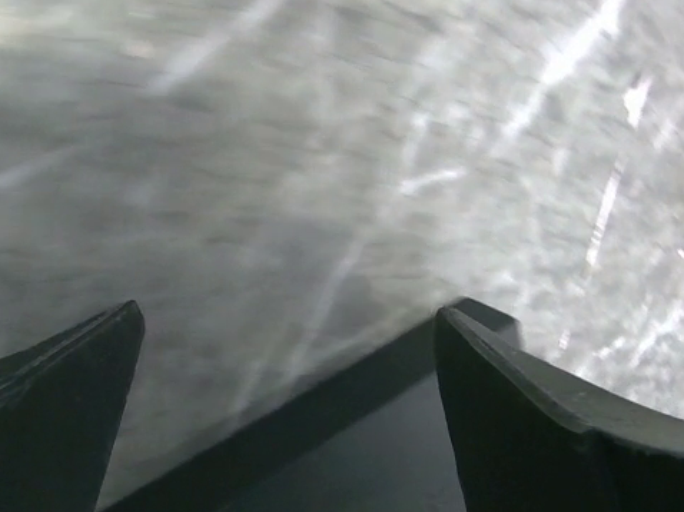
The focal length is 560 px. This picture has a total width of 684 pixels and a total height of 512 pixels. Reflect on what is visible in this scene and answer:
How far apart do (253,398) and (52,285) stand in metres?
0.071

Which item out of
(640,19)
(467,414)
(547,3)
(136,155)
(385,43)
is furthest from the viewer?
(640,19)

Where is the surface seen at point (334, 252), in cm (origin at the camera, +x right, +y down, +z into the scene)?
(-0.3, -0.1, 17.8)

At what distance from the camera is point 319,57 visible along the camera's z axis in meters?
0.160

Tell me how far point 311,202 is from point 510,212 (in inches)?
3.36

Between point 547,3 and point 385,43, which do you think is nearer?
point 385,43

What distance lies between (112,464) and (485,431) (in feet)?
0.357

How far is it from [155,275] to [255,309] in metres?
0.033

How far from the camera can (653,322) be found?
0.286 metres

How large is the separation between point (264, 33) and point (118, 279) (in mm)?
77

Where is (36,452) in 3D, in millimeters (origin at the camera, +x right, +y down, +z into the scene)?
(-53, 34, 93)

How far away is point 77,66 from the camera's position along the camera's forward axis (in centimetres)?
12.8

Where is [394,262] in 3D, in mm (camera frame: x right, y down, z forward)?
(17, 2, 192)

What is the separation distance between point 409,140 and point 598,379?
16.6 centimetres

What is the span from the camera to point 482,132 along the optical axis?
0.198 meters

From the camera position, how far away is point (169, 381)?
160 millimetres

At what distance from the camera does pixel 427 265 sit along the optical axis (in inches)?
7.87

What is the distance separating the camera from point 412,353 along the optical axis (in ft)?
0.619

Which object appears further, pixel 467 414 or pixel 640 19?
pixel 640 19

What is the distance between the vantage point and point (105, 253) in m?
0.142

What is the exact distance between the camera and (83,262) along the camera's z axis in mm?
139

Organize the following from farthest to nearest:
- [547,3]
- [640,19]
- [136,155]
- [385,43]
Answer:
[640,19] > [547,3] > [385,43] > [136,155]

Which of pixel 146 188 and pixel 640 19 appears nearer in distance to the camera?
pixel 146 188
